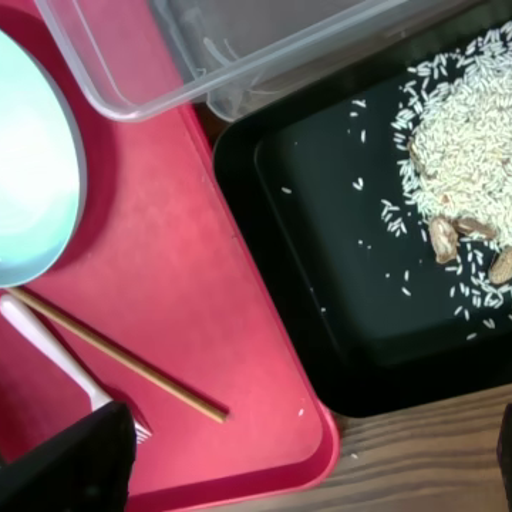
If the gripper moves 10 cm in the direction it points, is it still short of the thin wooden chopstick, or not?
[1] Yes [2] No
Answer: 1
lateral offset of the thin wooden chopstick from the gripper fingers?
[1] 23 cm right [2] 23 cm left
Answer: 2
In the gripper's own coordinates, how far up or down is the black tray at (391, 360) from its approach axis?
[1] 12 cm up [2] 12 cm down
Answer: 2
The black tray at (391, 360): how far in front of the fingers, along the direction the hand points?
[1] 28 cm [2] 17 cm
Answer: 2
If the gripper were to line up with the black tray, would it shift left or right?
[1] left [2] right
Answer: 2
